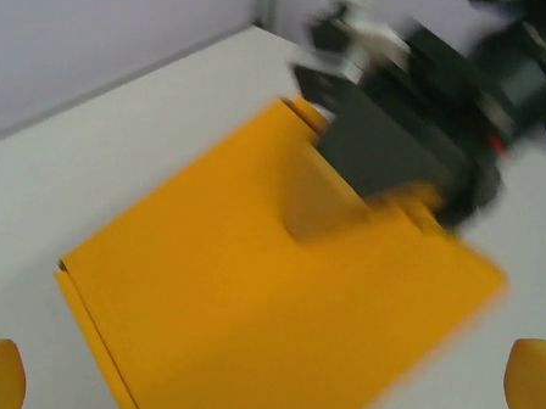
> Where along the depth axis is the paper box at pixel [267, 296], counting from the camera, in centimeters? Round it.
About 20cm.
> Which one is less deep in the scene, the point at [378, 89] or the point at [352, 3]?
The point at [378, 89].
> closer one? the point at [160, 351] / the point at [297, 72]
The point at [160, 351].
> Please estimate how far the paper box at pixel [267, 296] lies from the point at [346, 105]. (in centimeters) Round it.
About 9cm.
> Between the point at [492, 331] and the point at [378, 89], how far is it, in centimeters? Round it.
About 29cm.
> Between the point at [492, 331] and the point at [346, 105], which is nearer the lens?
The point at [346, 105].
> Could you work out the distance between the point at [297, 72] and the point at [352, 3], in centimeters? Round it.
About 5cm.
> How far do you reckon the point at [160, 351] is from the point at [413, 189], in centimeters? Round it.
About 12cm.
